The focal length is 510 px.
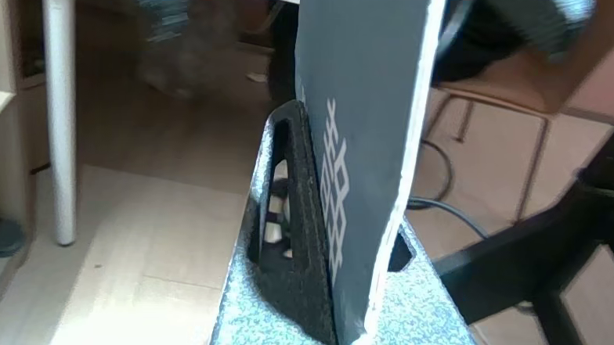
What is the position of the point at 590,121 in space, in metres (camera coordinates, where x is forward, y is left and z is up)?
(2.319, -1.234, 0.227)

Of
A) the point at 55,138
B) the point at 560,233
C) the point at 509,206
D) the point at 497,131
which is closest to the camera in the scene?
the point at 560,233

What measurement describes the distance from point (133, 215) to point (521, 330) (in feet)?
3.227

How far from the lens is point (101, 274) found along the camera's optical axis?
1.068 metres

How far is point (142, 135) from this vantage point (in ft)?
4.670

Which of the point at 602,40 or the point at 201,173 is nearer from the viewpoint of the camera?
the point at 602,40

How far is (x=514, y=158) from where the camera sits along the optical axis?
6.095 feet

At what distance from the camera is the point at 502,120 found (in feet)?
6.682

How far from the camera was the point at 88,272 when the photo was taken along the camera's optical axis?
106.1 cm

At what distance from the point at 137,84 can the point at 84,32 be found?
0.337 m

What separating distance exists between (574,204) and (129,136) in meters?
1.344

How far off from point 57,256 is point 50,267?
3.0cm

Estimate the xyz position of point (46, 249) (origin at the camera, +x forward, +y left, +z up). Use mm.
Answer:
(1066, 564, -167)

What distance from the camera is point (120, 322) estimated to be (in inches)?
39.62

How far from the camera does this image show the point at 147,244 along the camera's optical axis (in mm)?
1163

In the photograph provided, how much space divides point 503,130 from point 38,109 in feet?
5.308

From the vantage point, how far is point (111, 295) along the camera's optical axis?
104.0cm

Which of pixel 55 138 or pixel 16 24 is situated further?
pixel 55 138

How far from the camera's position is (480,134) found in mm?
1908

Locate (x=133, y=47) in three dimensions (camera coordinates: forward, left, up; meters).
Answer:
(1.731, 0.615, 0.443)

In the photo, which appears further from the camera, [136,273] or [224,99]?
[224,99]

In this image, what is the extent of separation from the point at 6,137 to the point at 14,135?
15 millimetres

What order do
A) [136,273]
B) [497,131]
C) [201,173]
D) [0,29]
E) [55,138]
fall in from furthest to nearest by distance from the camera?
[497,131] > [201,173] > [136,273] > [55,138] > [0,29]
